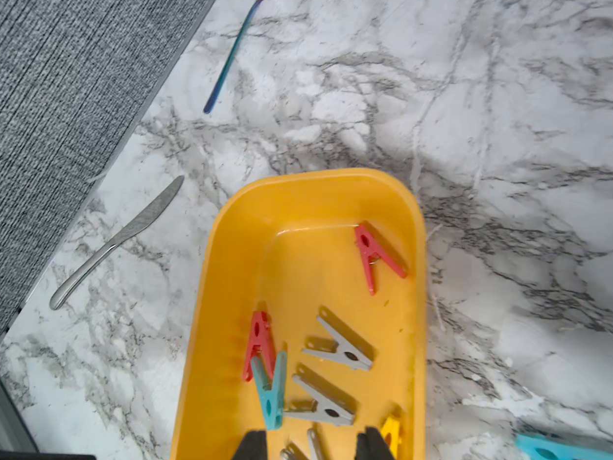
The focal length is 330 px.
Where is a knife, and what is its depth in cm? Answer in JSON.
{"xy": [117, 240], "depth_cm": 39.6}
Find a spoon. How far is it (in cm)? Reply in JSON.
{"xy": [237, 45], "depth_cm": 41.2}
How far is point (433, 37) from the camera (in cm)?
31.1
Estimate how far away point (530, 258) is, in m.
0.235
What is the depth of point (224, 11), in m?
0.440
